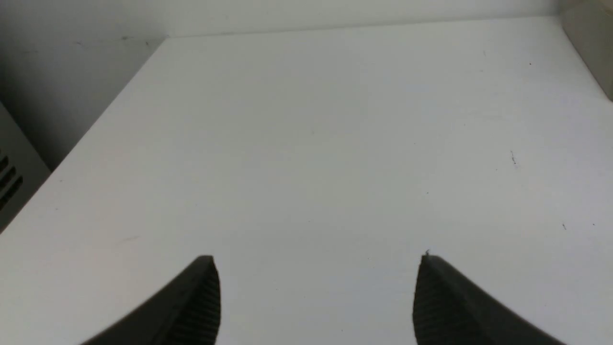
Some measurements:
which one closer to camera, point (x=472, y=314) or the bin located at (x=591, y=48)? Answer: point (x=472, y=314)
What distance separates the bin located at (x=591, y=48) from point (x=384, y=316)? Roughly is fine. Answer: roughly 34 centimeters
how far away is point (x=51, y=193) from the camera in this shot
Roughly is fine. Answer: roughly 37 centimeters
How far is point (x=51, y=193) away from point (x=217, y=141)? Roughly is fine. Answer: roughly 15 centimeters
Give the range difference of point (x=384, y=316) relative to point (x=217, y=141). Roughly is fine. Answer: roughly -15 centimeters
